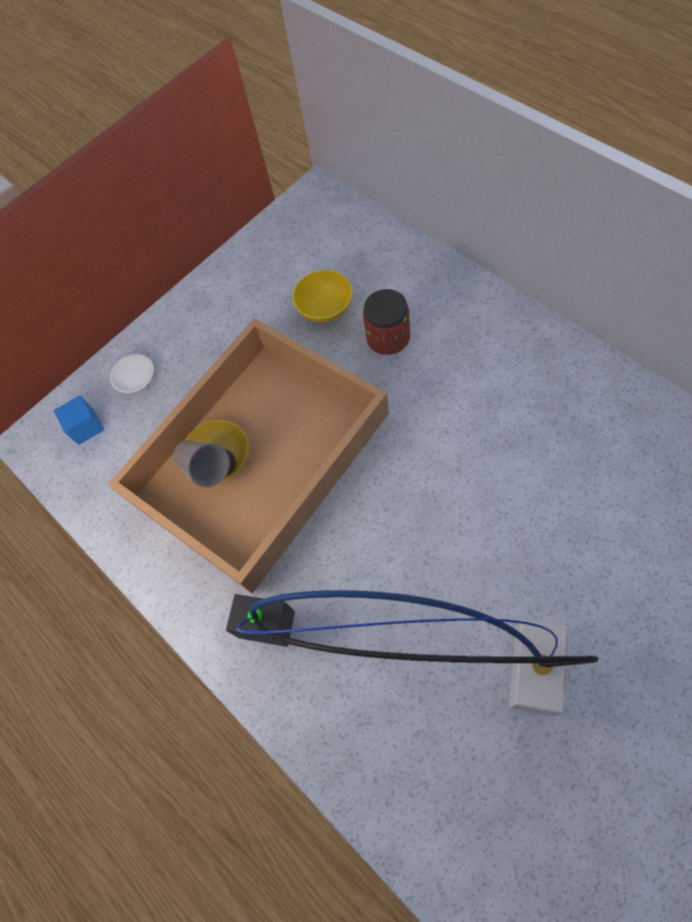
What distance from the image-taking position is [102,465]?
1.203 m

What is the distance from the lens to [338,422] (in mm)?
1180

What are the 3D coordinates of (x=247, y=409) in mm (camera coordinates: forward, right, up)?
(1213, -184, 97)

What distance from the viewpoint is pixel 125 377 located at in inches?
50.09

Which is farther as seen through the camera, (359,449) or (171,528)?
(359,449)

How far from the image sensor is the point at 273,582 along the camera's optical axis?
1.077 meters

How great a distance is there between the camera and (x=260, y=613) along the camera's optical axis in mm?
972

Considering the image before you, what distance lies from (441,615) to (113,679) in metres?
1.079

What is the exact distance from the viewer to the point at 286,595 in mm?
869

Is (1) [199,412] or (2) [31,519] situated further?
(2) [31,519]

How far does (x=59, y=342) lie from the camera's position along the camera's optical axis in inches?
59.81

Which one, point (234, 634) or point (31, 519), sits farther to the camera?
point (31, 519)

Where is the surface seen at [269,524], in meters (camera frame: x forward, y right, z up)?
(1.115, -0.131, -0.109)

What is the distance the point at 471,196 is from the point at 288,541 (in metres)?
0.690

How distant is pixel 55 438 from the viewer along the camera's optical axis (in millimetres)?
1239

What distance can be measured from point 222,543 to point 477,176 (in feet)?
2.510

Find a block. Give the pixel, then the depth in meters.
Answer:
(78,420), 1.183 meters

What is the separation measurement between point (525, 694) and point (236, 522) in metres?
0.539
